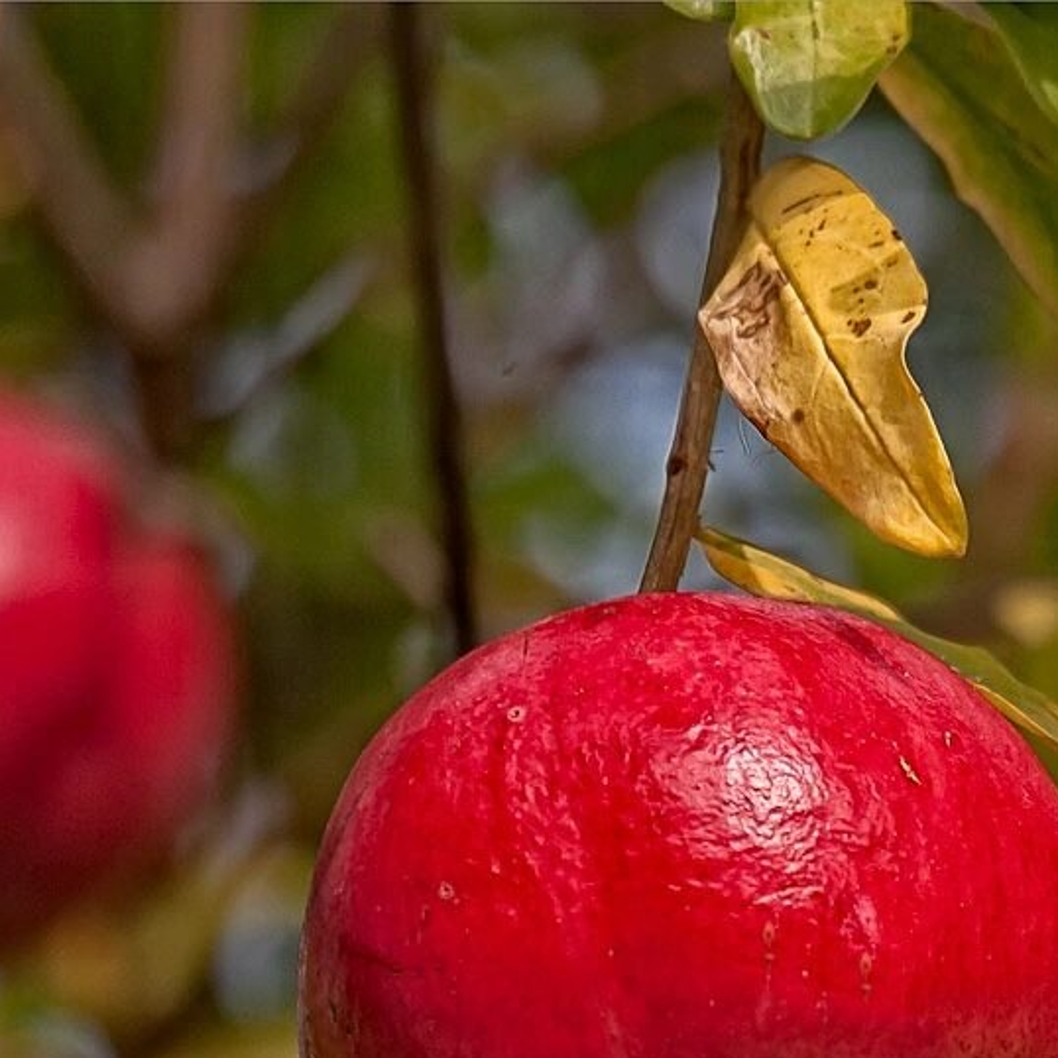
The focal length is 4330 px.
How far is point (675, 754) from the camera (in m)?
0.400
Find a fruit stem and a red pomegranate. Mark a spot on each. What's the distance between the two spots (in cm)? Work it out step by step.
Fruit stem: pixel (701, 358), depth ≈ 43.4 cm
Red pomegranate: pixel (710, 1003), depth ≈ 39.3 cm
Difference across the image ≈ 6.4 cm
Depth difference = 43.4 - 39.3 = 4.1 cm
Straight-line distance = √(difference across the image² + depth difference²) = √(6.4² + 4.1²) = 7.6 cm
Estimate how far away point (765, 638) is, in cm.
41.0
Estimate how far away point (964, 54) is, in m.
0.476
